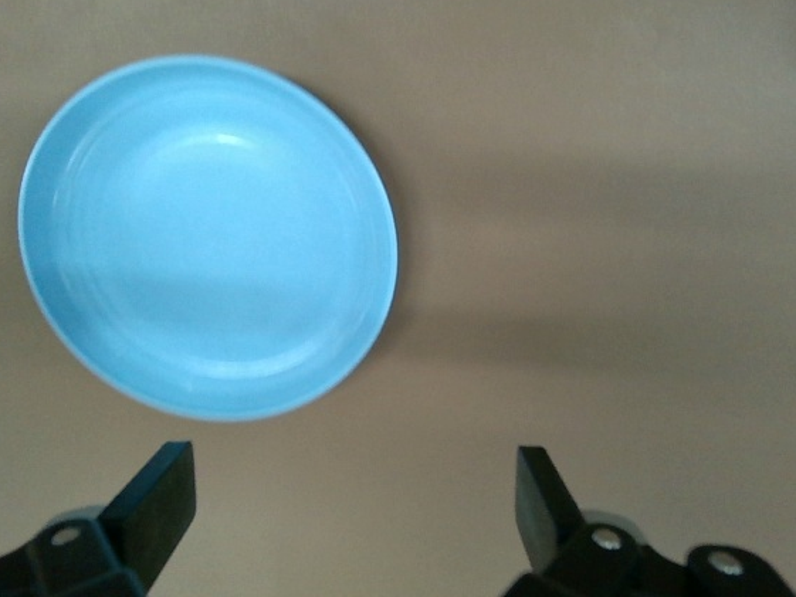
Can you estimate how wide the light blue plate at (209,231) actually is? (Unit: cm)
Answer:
19.9 centimetres
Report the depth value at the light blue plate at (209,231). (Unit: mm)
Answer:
304 millimetres
